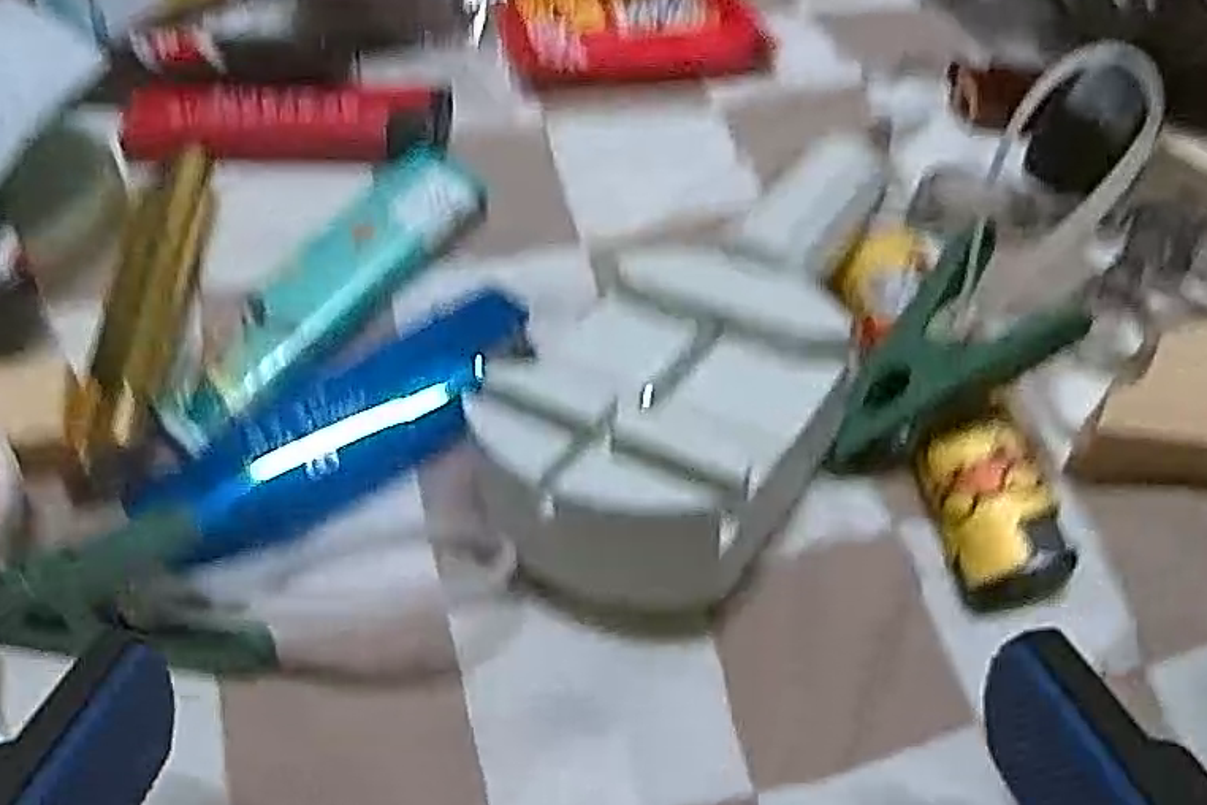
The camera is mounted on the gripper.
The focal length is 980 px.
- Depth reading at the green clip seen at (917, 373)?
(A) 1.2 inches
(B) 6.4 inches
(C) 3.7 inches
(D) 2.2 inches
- B
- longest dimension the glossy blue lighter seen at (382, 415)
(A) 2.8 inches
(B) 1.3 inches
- A
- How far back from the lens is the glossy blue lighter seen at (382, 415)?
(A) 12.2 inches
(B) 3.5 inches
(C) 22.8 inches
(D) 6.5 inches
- D
